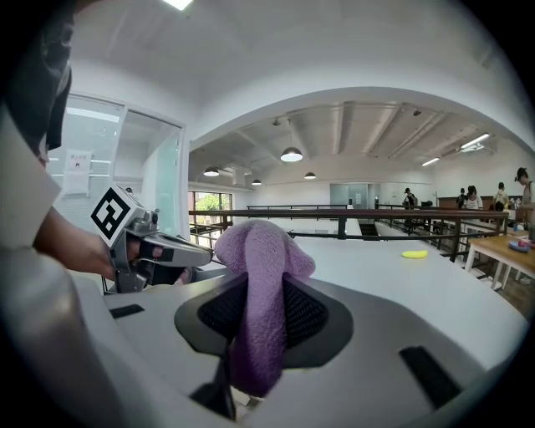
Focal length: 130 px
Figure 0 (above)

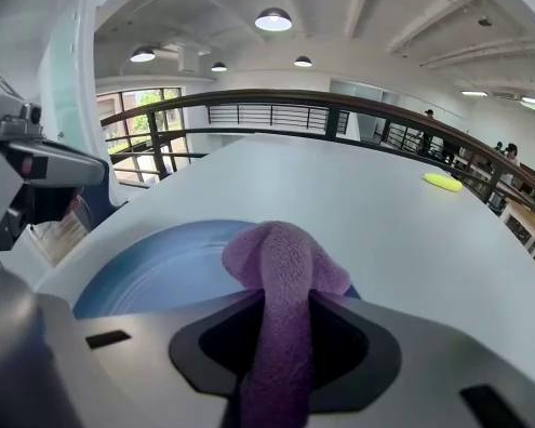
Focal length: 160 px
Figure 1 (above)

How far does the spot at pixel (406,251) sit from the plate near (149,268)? Around 0.34 m.
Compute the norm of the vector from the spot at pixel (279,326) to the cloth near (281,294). Around 0.02 m.
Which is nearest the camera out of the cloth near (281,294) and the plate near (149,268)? The cloth.
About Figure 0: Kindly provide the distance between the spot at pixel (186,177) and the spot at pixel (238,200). Around 5.42 m.
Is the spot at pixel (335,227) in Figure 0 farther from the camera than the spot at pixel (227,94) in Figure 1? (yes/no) Yes.
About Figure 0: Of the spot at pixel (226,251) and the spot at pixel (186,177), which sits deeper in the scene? The spot at pixel (186,177).
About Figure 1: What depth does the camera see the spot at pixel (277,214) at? Around 0.26 m.
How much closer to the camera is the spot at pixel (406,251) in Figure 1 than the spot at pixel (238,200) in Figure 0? 7.07 m.
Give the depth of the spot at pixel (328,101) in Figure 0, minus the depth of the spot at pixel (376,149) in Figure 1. 0.32 m.
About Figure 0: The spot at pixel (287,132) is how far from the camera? Around 4.27 m.
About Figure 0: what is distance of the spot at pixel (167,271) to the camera Around 0.18 m.
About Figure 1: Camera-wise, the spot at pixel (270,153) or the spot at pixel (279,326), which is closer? The spot at pixel (279,326).
